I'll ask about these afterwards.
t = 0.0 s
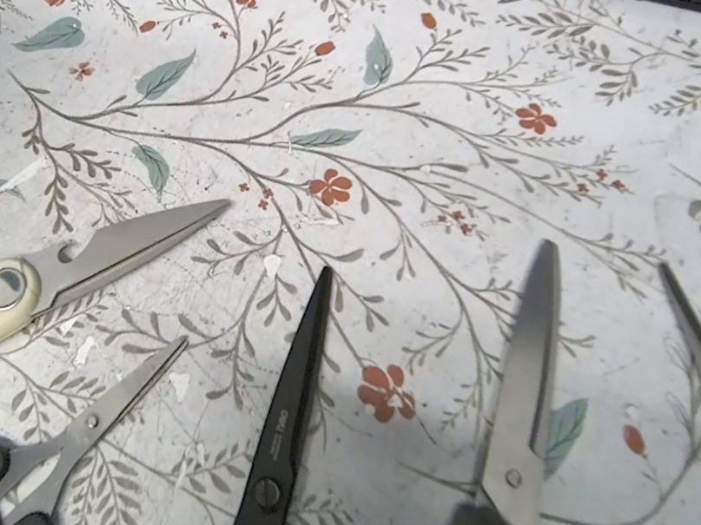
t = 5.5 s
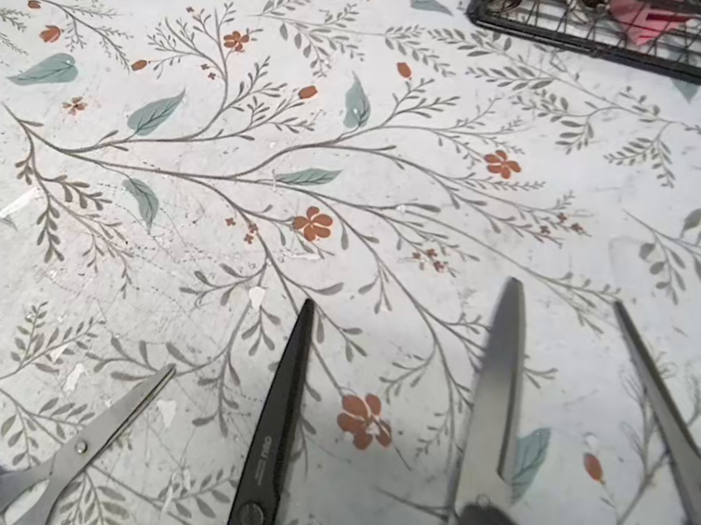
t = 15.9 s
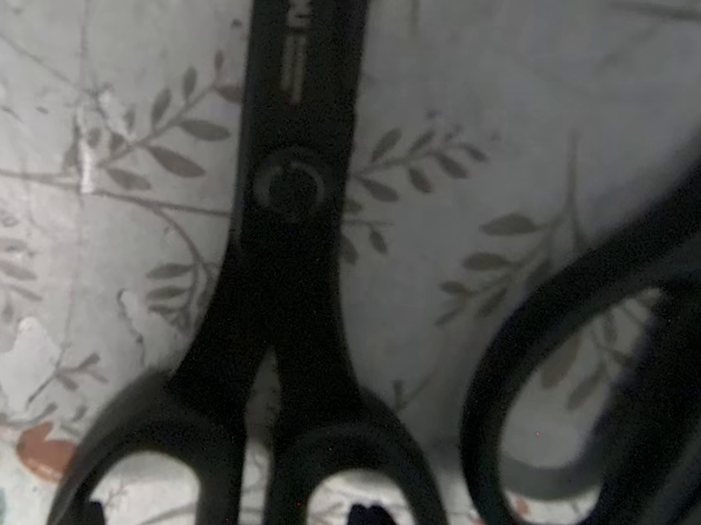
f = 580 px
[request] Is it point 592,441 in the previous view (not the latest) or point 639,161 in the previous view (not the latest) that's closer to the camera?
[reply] point 592,441 in the previous view (not the latest)
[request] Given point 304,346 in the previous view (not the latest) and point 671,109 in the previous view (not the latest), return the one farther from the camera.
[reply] point 671,109 in the previous view (not the latest)
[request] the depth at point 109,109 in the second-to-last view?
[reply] 25.8cm
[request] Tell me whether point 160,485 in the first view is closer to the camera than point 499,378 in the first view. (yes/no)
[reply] yes
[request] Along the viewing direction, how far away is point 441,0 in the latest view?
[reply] 7.6cm
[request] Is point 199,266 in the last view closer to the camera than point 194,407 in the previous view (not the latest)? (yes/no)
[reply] yes
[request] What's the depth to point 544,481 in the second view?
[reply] 22.4cm
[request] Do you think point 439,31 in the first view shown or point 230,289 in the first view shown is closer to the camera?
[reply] point 230,289 in the first view shown
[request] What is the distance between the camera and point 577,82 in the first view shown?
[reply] 27.1cm
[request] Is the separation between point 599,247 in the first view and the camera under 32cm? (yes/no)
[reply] yes
